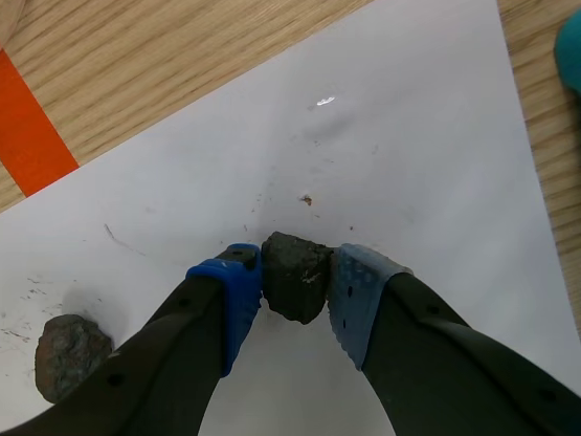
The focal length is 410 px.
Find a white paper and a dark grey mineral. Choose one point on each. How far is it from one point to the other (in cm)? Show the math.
White paper: at (414, 155), depth ≈ 11.4 cm
Dark grey mineral: at (296, 275), depth ≈ 12.5 cm
Offset across the image ≈ 4.6 cm
Depth offset = 12.5 - 11.4 = 1.1 cm
Straight-line distance = sqrt(offset across the image^2 + depth offset^2) = sqrt(4.6^2 + 1.1^2) = 4.7 cm
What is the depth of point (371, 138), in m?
0.113
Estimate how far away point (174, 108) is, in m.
0.112
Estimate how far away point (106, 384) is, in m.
0.077
